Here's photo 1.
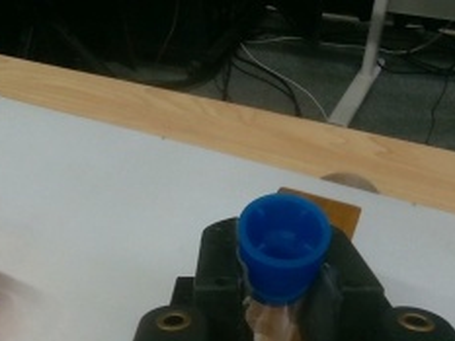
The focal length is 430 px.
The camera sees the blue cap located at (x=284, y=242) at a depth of 3.6 in.
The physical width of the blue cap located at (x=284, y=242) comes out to 0.7 in.
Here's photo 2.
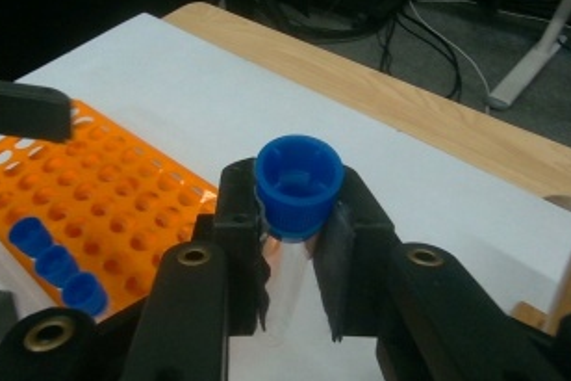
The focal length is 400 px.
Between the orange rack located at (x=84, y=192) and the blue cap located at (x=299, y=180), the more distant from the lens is the orange rack.
